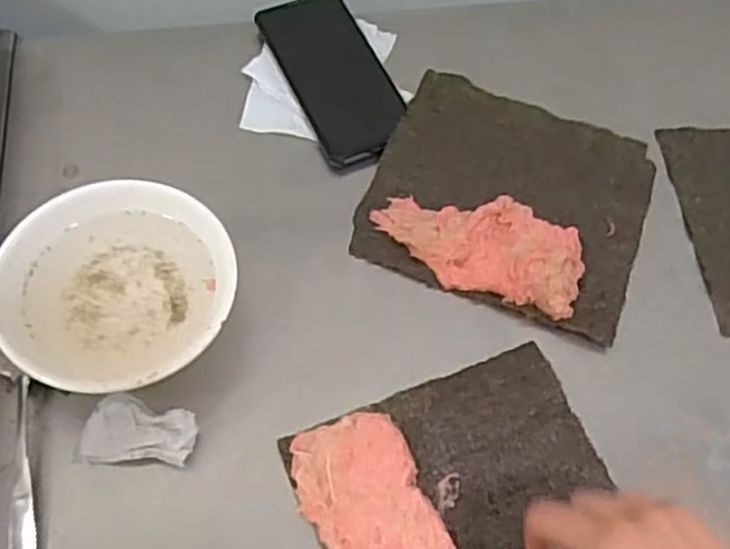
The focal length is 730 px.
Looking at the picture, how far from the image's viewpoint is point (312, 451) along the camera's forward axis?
44.6 centimetres

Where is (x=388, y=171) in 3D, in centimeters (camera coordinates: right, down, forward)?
(1.8, -7.7, 54.7)

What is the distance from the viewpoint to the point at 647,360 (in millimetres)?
493

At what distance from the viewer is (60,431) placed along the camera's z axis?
45.3 centimetres

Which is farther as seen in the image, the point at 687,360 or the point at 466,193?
the point at 466,193

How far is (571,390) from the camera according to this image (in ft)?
1.570

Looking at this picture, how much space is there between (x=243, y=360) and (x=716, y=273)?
1.119 feet

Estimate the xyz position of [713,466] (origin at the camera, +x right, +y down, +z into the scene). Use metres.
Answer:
(0.219, 0.121, 0.460)

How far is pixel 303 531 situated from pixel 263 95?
333mm

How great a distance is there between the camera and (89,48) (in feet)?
1.952

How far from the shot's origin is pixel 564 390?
478 mm

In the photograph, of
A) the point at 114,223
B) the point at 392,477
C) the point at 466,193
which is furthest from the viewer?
the point at 466,193

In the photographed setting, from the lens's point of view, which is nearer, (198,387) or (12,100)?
(198,387)

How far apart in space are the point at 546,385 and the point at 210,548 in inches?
9.10

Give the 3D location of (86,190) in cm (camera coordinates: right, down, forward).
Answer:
(-18.4, -5.5, 48.2)

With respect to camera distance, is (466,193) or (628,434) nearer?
(628,434)

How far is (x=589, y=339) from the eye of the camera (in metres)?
0.496

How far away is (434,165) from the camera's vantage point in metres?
0.550

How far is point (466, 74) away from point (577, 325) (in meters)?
0.231

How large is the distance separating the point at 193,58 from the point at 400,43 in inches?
6.78

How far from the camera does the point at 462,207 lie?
1.764 feet

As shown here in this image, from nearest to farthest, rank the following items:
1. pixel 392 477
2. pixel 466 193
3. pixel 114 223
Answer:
pixel 392 477 → pixel 114 223 → pixel 466 193

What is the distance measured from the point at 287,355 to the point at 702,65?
16.96 inches
